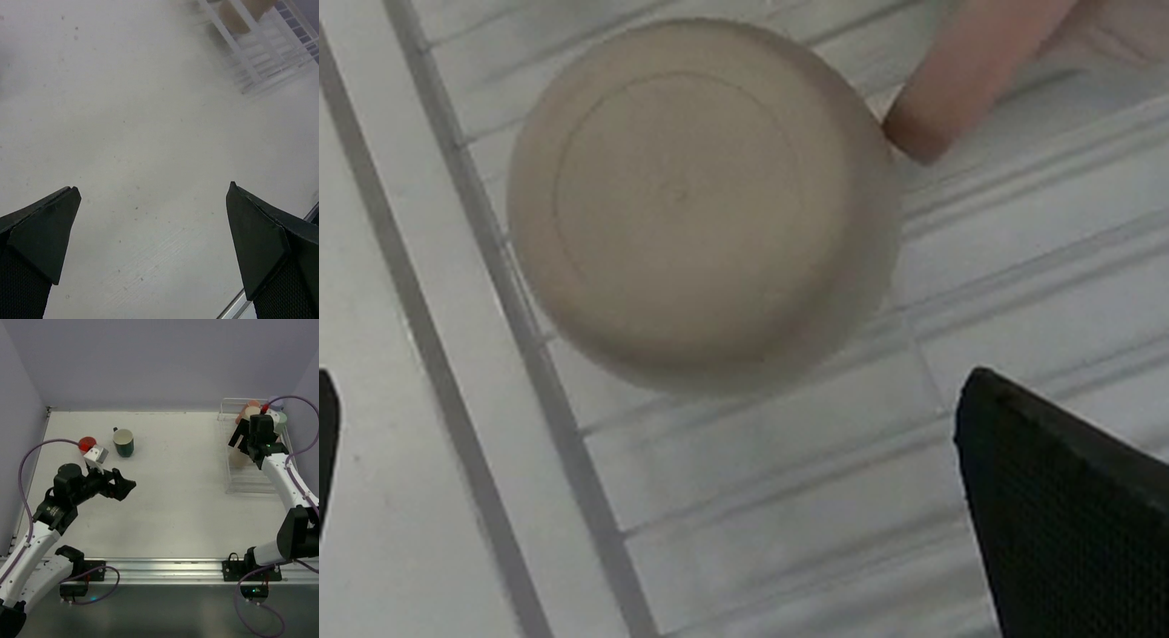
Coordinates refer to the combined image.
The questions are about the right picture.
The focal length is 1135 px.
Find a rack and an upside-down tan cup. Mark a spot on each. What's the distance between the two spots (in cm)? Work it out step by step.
Rack: pixel (929, 446), depth ≈ 30.7 cm
Upside-down tan cup: pixel (699, 197), depth ≈ 16.7 cm
Difference in the image plane ≈ 9.3 cm
Depth difference = 30.7 − 16.7 = 14.0 cm
Straight-line distance = √(difference in the image plane² + depth difference²) = √(9.3² + 14.0²) = 16.8 cm
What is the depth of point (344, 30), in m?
0.336
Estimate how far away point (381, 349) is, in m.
0.333
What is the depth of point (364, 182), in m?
0.334
